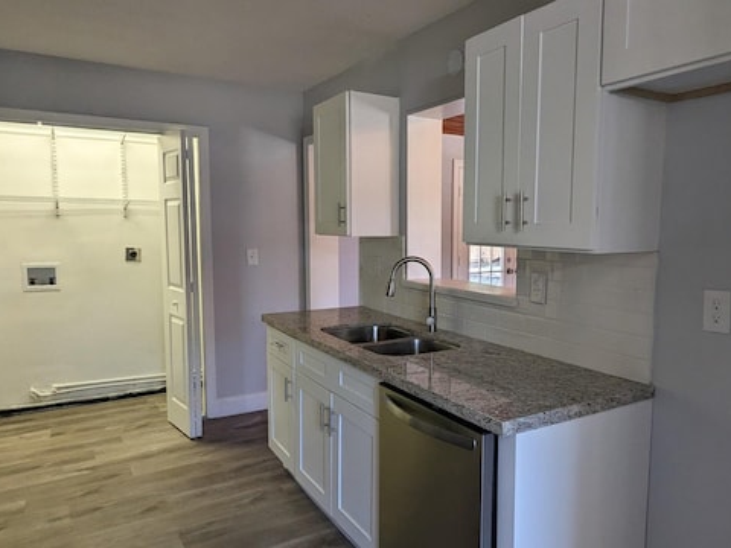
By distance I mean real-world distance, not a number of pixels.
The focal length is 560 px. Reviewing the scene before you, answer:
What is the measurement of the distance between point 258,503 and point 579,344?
1840 mm

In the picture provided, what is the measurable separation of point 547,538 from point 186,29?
281 centimetres

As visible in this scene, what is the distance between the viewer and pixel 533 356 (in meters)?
2.15

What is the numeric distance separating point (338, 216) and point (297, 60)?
3.54ft

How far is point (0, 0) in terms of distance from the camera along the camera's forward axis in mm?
2645

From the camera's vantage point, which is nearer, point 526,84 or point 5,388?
point 526,84

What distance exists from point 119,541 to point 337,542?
98cm

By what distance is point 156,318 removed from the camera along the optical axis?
193 inches

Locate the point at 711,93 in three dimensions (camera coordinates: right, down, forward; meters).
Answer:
(0.98, -0.51, 1.52)

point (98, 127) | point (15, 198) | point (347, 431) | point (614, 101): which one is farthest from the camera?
point (15, 198)

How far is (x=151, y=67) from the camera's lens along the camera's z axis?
144 inches

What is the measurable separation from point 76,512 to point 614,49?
3081mm

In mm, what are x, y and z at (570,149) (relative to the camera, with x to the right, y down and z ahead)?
(606, -367, 1618)

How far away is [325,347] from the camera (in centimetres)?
244

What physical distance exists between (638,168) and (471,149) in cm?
59

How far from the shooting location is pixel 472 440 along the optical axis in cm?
155

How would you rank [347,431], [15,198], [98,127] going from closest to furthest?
1. [347,431]
2. [98,127]
3. [15,198]

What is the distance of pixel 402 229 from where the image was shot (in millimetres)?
3089

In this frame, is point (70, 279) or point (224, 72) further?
point (70, 279)

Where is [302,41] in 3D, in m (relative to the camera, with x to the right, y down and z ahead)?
(-0.34, -1.26, 3.09)

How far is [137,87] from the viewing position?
3.72m

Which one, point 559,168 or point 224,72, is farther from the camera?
point 224,72

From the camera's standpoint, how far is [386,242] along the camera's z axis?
3294mm
